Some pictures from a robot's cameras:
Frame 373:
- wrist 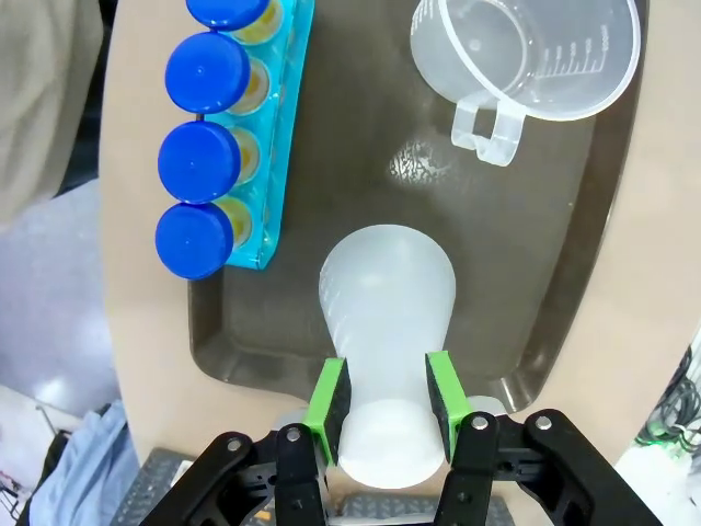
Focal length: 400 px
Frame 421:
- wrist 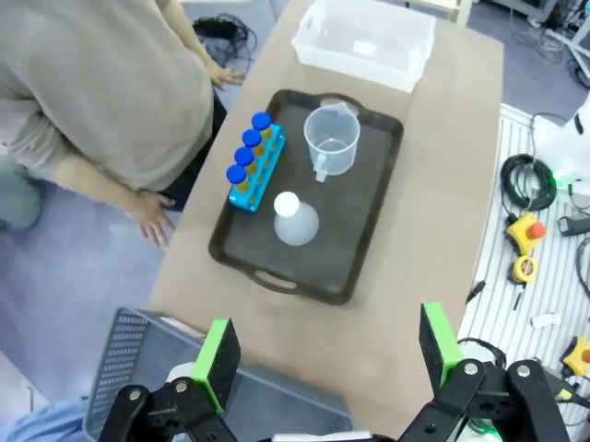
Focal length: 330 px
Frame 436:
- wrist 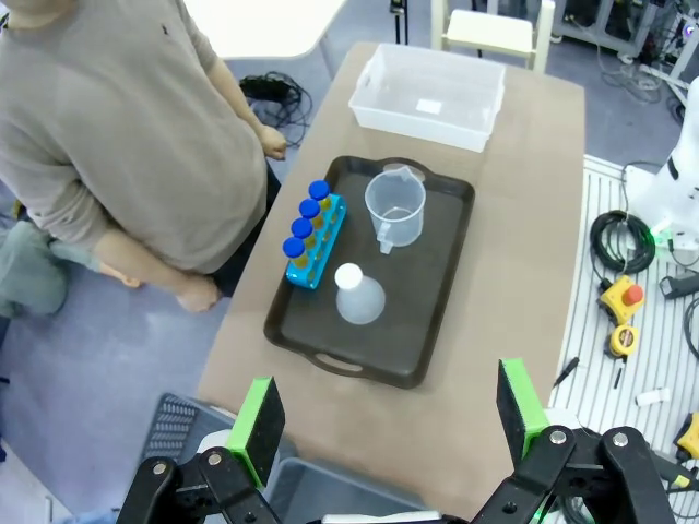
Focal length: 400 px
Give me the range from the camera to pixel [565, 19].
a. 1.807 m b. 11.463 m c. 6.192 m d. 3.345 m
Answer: a.
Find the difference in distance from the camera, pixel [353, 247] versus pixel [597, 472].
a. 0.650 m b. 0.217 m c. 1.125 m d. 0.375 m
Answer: a.
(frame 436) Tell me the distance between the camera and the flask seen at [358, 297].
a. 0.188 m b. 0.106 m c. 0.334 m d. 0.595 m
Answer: d.
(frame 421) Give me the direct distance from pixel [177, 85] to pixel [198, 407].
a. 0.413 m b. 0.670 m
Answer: b.
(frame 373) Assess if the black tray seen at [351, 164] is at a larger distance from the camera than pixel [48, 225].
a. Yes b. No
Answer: b.
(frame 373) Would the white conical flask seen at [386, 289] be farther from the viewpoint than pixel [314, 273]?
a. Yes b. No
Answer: b.
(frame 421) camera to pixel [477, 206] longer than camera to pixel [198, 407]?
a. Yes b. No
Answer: a.
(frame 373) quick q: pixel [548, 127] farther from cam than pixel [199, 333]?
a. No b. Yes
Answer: a.
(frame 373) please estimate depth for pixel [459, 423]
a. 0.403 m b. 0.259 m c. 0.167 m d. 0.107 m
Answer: d.
